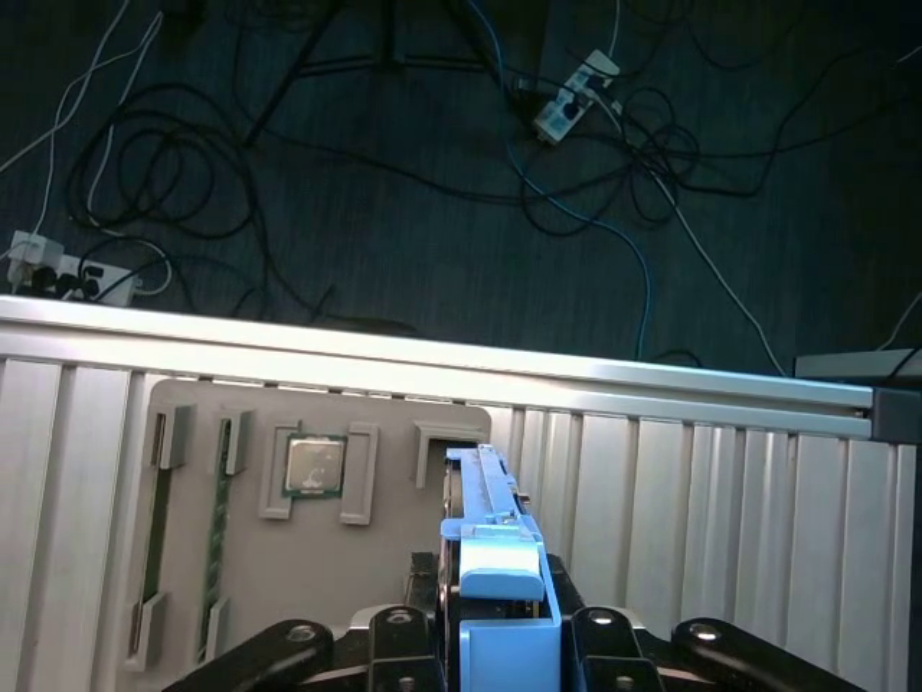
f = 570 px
**Question:** Knock the processor chip at x=314, y=454 into the power strip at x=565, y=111: which way does the power strip go on camera, right or left?
**Answer:** right

**Question:** Which way, right or left, should the processor chip at x=314, y=454 be pushed, as seen from the camera, to bring it to the middle of the picture?
**Answer:** right

**Question:** Were both items moved onto the same ray from the camera without changing their distances, which would be the occluder, the processor chip at x=314, y=454 or the power strip?
**Answer:** the processor chip

**Question:** With depth measured from the camera, does `depth(the processor chip at x=314, y=454) < depth(the power strip)` hold?
**Answer:** yes

